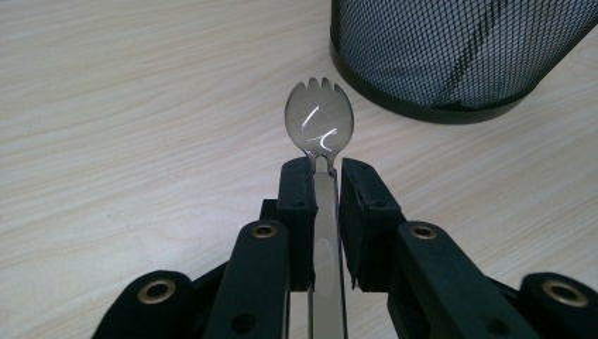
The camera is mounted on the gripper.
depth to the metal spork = 0.12 m
